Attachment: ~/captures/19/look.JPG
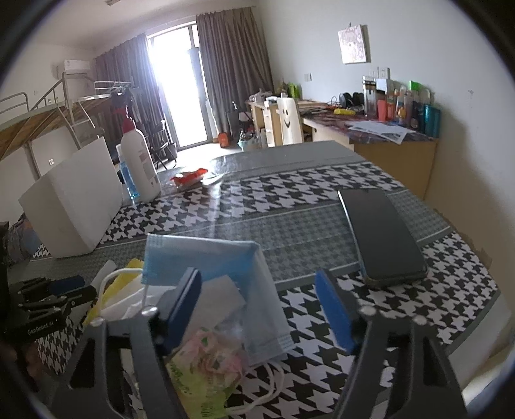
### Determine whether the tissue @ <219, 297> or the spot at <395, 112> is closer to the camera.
The tissue @ <219, 297>

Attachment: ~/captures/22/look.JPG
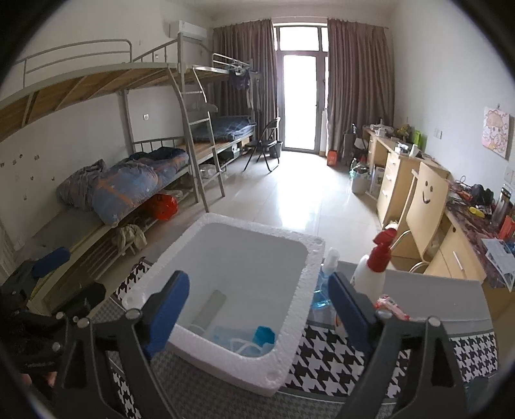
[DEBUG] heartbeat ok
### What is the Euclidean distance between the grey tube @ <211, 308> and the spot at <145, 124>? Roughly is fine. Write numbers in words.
Two hundred seventy-eight centimetres

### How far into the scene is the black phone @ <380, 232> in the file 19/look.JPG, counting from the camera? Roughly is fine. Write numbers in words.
Nineteen centimetres

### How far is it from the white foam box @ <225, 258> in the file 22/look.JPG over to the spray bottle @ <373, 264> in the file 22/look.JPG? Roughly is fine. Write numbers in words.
Twenty centimetres

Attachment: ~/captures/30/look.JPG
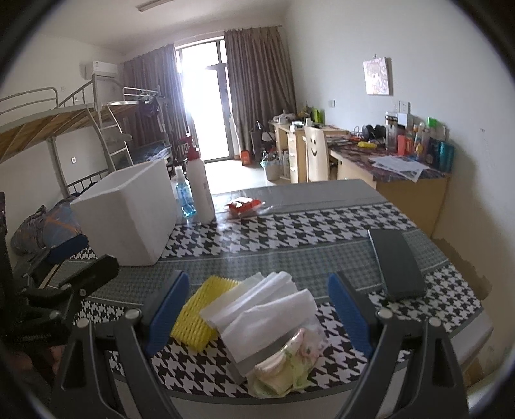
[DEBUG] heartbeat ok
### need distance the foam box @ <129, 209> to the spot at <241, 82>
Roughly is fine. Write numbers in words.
Three hundred seventy-five centimetres

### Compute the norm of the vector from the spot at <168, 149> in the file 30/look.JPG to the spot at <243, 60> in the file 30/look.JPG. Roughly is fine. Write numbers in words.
Two hundred twenty-two centimetres

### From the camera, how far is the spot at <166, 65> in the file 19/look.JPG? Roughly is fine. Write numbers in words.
Two hundred fifty-eight centimetres

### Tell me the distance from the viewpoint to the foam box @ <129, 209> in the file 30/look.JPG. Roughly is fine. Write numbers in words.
Twenty-seven centimetres

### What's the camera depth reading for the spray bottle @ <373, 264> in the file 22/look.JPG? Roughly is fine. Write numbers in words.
Twenty centimetres

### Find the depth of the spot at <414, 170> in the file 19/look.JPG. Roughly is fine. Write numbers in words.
Sixty-three centimetres

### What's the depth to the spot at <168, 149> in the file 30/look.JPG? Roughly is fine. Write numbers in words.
Three hundred twenty-seven centimetres

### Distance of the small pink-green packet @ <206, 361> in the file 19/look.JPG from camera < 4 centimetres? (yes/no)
No

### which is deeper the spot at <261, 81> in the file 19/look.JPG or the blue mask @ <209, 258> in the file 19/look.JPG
The spot at <261, 81> in the file 19/look.JPG

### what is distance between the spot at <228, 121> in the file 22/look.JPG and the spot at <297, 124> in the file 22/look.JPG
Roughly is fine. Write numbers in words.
One hundred twenty-eight centimetres

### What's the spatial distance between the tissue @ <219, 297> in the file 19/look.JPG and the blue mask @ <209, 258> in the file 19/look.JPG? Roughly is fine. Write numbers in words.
Three centimetres

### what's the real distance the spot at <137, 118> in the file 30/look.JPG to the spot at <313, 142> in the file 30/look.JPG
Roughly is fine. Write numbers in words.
Three hundred seventy-eight centimetres

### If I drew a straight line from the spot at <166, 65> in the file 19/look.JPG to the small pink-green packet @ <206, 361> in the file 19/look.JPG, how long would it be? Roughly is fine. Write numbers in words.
Four hundred twenty-eight centimetres

